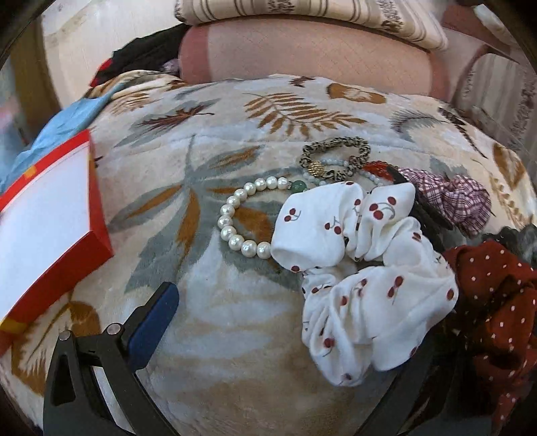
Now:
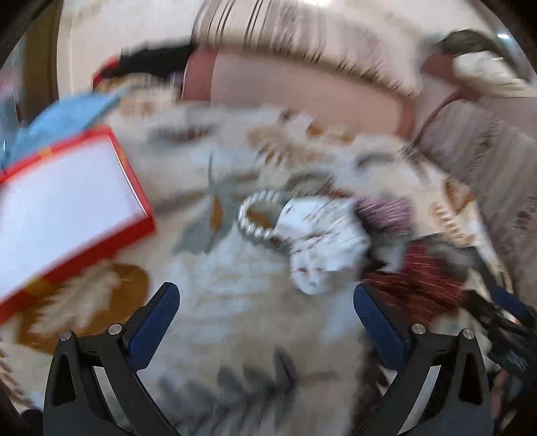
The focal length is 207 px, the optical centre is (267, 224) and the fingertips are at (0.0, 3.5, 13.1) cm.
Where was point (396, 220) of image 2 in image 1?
[474, 210]
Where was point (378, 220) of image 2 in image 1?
[454, 211]
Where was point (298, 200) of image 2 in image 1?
[309, 192]
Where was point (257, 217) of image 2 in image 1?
[250, 217]
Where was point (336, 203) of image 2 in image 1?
[374, 187]
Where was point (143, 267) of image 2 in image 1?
[96, 308]
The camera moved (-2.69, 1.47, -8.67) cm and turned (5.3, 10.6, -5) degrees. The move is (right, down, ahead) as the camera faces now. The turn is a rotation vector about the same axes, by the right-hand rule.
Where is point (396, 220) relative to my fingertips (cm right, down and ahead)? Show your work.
In image 1: (474, 210)
Lens distortion: noticeable, but triangulation still works here
With the camera's turn undone = (474, 210) rotated by (-5.3, -10.6, 5) degrees = (409, 244)
Parallax in y = 244 - 220 = 24 px
Pixels from centre = 244 - 224 = 20 px
Depth = (focal length * move down - pixels from centre * move ahead) / parallax = (207 * 1.47 - 20 * (-8.67)) / 24 = (304.29 - (-173.4)) / 24 = 477.69 / 24 = 19.9 cm
Right of the camera ≈ 14.5 cm
Down from the camera ≈ -0.5 cm
Offset = (right, down, depth) - fingertips = (14.5, -0.5, 19.9) - (0.0, 3.5, 13.1) = (14.5, -4.0, 6.8) cm
Between the fingers? no
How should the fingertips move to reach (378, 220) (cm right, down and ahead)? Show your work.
In image 1: (454, 211)
Lens distortion: noticeable, but triangulation still works here
With the camera's turn undone = (454, 211) rotated by (-5.3, -10.6, 5) degrees = (394, 243)
Parallax in y = 243 - 220 = 23 px
Pixels from centre = 243 - 224 = 19 px
Depth = (focal length * move down - pixels from centre * move ahead) / parallax = (207 * 1.47 - 19 * (-8.67)) / 23 = (304.29 - (-164.73)) / 23 = 469.02 / 23 = 20.4 cm
Right of the camera ≈ 12.2 cm
Down from the camera ≈ -0.5 cm
Offset = (right, down, depth) - fingertips = (12.2, -0.5, 20.4) - (0.0, 3.5, 13.1) = (12.2, -4.0, 7.3) cm
Between the fingers? no
